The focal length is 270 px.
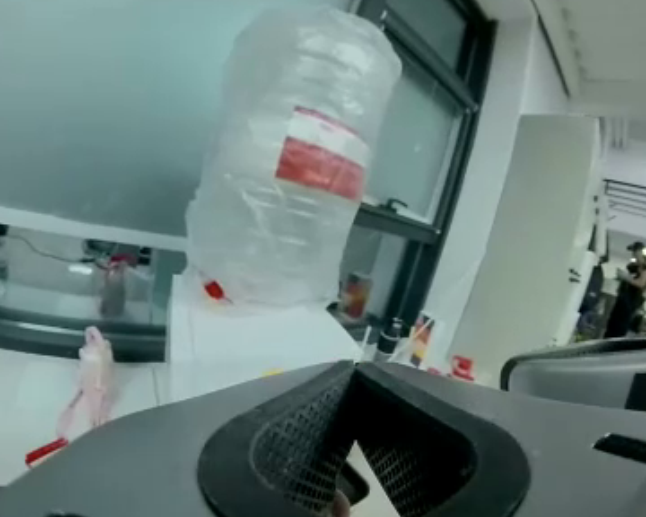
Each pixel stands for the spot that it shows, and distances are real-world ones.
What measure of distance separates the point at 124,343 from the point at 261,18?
39.69 inches

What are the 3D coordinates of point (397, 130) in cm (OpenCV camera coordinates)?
(34.2, -59.3, 113.9)

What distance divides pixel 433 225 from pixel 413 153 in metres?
0.42

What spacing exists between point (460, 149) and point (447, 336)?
3.388ft

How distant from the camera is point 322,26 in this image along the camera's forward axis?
0.28 metres

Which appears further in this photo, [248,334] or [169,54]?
[169,54]

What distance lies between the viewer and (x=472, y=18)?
3.785 ft

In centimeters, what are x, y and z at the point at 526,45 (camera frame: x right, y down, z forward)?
(116.6, -120.9, 103.2)

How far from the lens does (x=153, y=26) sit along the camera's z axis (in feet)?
1.82

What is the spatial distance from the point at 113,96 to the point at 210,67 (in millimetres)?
301

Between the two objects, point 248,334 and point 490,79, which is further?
point 490,79

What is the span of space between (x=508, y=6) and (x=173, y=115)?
6.236ft

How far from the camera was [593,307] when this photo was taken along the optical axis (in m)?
1.92

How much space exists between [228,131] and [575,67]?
9.025ft

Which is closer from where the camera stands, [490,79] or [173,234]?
[173,234]

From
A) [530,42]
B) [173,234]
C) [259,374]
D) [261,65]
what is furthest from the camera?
[530,42]

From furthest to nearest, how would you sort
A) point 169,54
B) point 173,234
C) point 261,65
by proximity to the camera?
point 173,234
point 169,54
point 261,65

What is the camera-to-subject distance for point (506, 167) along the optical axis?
3.829 feet

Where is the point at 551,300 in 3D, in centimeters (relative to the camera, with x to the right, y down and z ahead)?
(102.5, 21.7, 99.4)

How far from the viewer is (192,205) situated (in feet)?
1.33

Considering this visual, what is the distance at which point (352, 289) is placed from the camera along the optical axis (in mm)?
1700

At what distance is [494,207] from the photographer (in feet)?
4.00

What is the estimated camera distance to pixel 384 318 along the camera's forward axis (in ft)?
5.44
